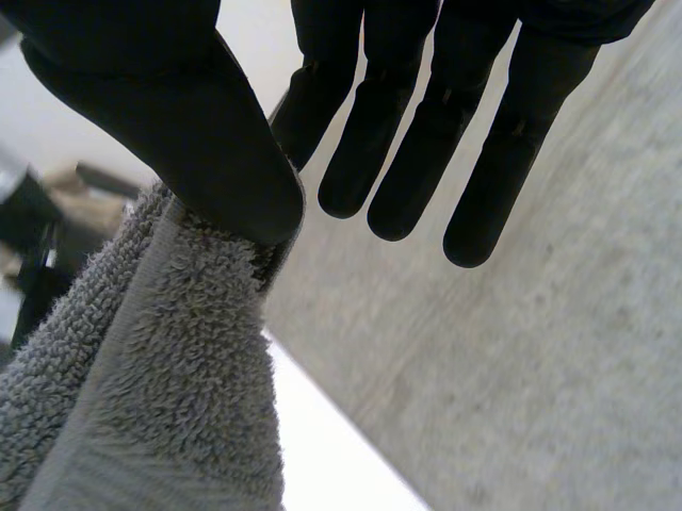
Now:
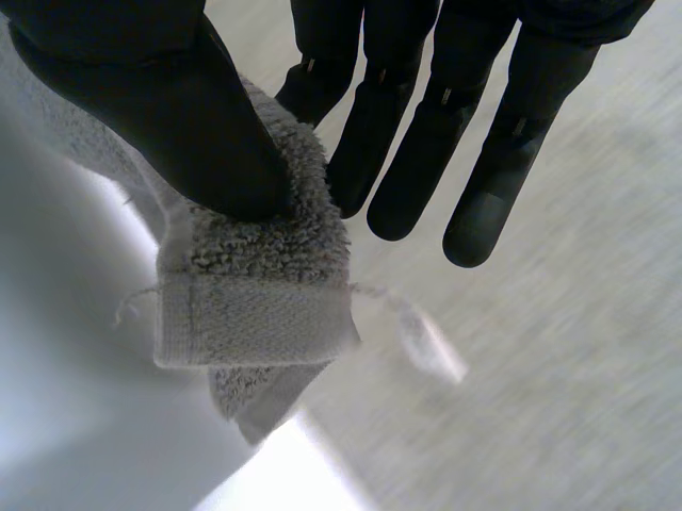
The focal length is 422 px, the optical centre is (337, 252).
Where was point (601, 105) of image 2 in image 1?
out of view
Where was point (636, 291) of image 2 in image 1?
out of view
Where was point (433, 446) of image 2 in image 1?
out of view
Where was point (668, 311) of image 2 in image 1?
out of view
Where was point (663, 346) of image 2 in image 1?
out of view
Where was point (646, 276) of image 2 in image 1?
out of view
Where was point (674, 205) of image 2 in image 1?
out of view
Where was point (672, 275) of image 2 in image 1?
out of view
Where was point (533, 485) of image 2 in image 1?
out of view
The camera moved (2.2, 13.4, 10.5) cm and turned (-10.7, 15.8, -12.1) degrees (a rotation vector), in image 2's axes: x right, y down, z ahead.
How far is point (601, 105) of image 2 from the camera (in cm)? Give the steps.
Same point in image 1: out of view, so can't triangulate
Depth ≈ 53.9 cm
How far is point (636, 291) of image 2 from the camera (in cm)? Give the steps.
Same point in image 1: out of view, so can't triangulate
Depth ≈ 51.2 cm
